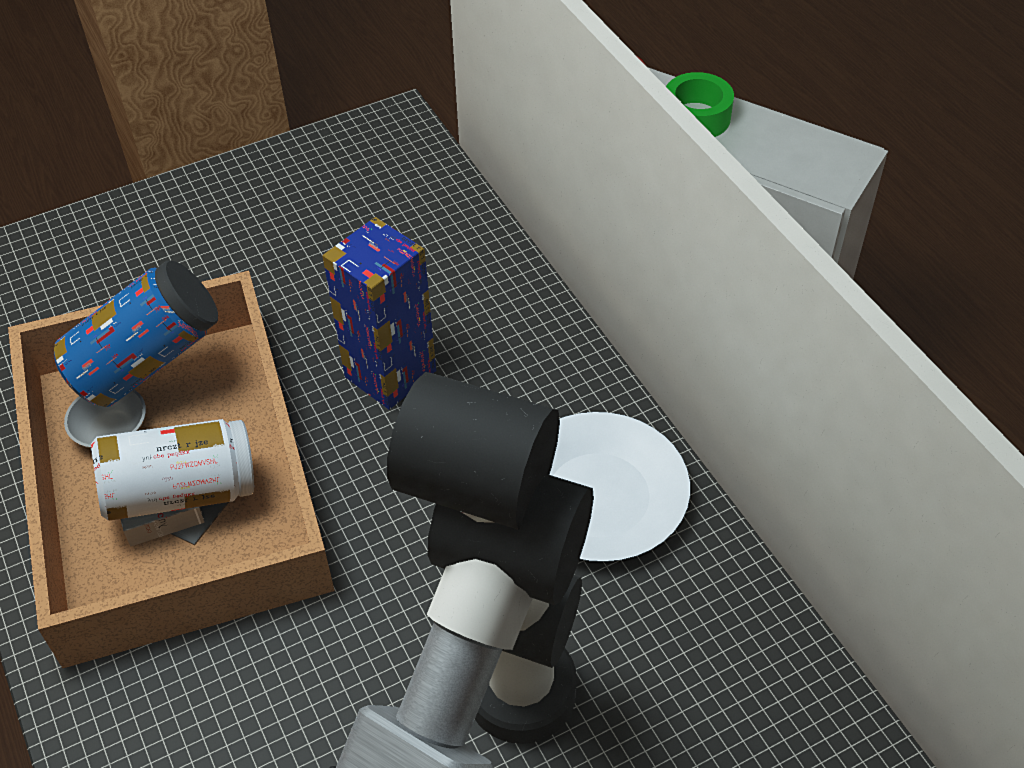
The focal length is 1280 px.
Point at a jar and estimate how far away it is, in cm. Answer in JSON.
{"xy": [172, 468], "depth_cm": 121.6}
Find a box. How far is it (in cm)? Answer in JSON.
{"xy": [381, 310], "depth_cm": 126.7}
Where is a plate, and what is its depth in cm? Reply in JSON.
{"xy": [623, 482], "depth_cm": 131.1}
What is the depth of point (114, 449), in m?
1.211
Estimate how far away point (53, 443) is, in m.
1.357
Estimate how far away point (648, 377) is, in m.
1.545
